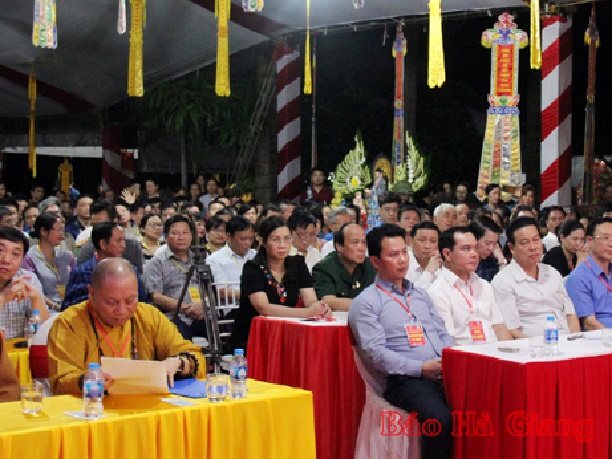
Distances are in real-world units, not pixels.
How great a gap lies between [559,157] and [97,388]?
7050mm

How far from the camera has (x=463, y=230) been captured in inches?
149

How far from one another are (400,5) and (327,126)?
4.93m

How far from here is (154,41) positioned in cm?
1001

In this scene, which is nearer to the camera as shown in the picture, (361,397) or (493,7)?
(361,397)

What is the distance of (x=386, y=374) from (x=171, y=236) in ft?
6.88

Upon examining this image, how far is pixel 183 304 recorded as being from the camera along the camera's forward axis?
185 inches

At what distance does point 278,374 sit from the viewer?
4002 mm

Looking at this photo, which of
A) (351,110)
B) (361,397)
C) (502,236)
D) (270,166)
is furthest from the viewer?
(351,110)

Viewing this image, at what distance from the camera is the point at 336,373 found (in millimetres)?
3806

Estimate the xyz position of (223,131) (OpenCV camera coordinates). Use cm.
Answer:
(-124, -147, 1211)

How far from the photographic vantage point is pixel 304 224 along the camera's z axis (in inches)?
206

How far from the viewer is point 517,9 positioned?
8465mm

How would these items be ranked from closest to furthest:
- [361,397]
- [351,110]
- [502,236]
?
1. [361,397]
2. [502,236]
3. [351,110]

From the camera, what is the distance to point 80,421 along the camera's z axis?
2196 mm

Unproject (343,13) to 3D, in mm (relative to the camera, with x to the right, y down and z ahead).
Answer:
(432, -2508, 9378)

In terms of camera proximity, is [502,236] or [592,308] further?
[502,236]

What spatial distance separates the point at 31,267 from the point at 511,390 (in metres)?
2.91

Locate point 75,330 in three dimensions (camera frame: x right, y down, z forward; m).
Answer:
(-0.76, 0.33, 2.63)

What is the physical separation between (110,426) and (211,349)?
1.82 metres

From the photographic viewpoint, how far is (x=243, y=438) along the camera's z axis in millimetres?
2441

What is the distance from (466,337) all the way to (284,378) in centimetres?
92

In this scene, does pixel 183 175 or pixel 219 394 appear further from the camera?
pixel 183 175
